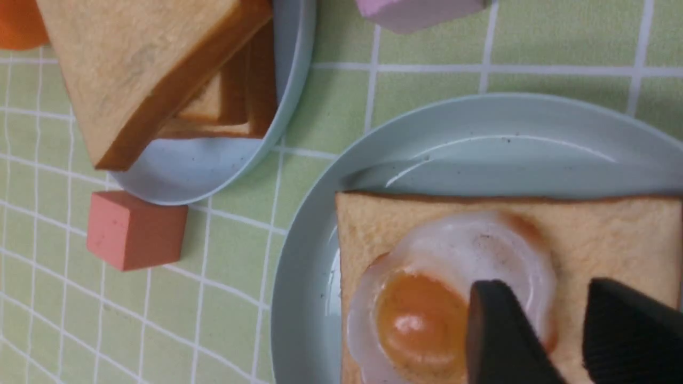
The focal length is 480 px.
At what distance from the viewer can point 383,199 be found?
0.608 feet

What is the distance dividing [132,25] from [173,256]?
129mm

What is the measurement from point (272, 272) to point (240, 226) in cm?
3.2

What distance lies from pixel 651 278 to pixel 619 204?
0.023 meters

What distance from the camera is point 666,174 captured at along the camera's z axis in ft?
0.468

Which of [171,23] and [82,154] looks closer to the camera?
[171,23]

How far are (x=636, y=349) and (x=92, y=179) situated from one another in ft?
1.095

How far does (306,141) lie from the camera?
0.227 meters

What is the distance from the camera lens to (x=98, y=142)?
0.737 feet

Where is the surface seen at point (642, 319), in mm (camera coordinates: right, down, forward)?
(54, 22, 90)

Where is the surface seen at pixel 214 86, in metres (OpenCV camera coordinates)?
(-0.058, -0.049, 0.207)

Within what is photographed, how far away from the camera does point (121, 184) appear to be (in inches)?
10.74

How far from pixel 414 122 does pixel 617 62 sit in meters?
0.068

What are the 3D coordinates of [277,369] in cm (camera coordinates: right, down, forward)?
(-3.3, 7.6, 21.8)

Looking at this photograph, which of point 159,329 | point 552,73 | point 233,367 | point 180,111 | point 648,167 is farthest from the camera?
point 159,329

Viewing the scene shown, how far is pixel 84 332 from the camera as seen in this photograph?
0.342 metres

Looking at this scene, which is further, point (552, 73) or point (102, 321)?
point (102, 321)

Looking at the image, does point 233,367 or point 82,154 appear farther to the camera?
point 82,154

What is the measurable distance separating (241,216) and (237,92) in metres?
0.071

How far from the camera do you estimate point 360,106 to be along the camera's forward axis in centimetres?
21.0

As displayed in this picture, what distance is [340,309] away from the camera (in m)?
0.220

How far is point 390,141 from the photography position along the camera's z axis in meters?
0.188

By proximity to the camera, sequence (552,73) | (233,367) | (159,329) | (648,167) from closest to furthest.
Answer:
(648,167) < (552,73) < (233,367) < (159,329)
